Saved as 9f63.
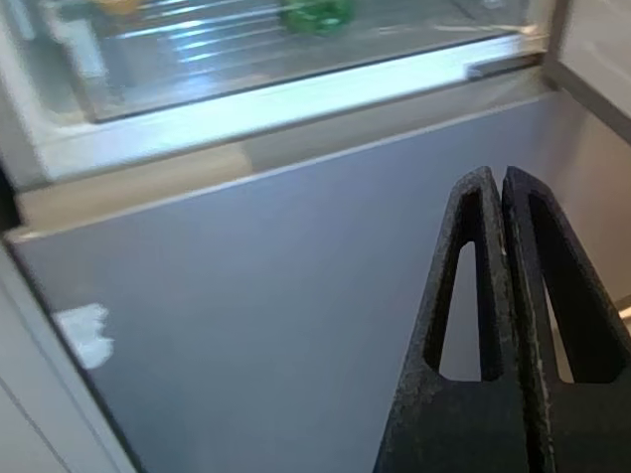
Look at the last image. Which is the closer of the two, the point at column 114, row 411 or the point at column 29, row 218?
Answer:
the point at column 29, row 218
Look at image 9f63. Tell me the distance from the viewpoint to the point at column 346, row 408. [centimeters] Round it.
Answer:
101 cm
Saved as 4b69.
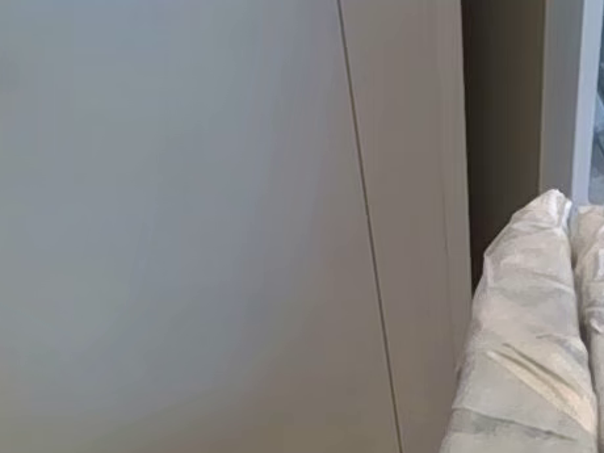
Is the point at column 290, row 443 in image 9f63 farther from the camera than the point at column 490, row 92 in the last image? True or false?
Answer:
true
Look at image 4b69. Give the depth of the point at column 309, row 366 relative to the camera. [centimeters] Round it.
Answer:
56 cm
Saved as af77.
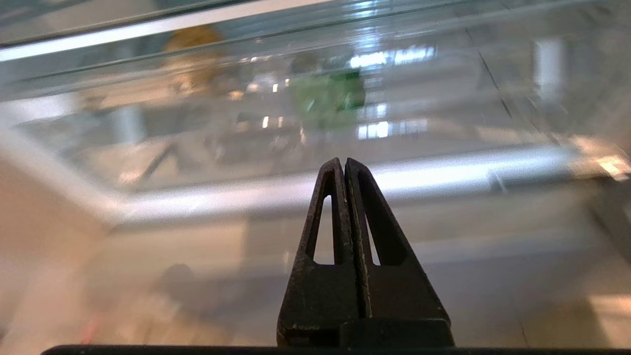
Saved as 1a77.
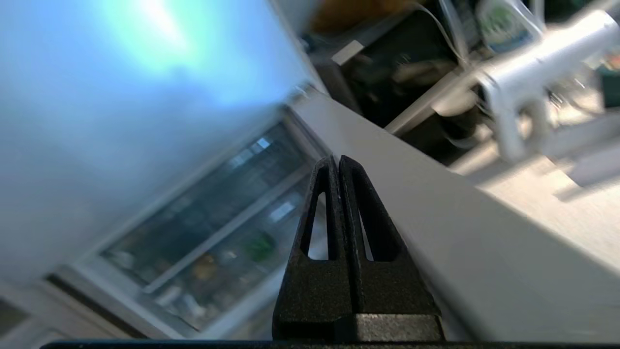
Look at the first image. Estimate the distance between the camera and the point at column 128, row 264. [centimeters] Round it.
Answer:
66 cm
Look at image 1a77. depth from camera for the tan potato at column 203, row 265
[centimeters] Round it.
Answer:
72 cm
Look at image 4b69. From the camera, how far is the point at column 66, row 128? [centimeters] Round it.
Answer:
41 cm
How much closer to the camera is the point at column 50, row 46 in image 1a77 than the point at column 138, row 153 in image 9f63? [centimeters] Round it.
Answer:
21 cm
